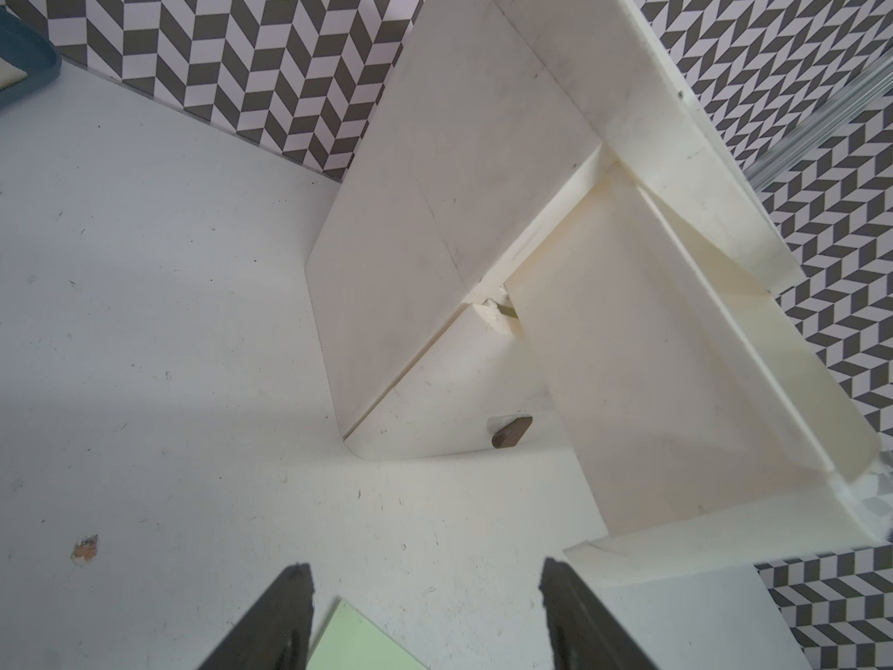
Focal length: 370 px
### How much should the claw move across and up or down to aim at the green sticky note? Roughly is fine.
3 centimeters left, 15 centimeters down

### What's the along-axis gap between the gripper tips and the green sticky note? Roughly is fine.
Roughly 6 centimeters

